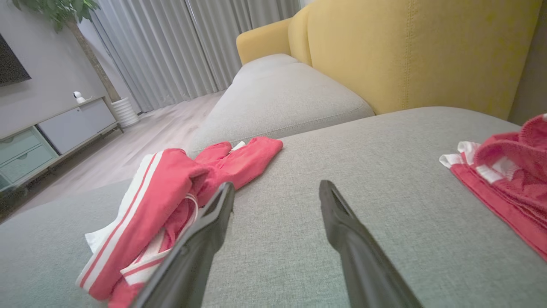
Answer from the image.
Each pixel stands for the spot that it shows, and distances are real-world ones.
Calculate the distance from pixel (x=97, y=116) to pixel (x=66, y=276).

113.1 inches

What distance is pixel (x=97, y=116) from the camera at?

92.4 inches

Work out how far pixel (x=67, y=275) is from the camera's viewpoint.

8.9 inches

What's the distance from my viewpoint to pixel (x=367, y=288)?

2.4 inches

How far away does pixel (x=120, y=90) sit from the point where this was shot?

128.5 inches

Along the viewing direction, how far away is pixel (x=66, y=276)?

8.8 inches

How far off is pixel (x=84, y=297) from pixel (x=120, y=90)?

159.7 inches

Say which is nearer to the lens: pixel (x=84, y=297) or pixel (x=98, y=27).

pixel (x=84, y=297)

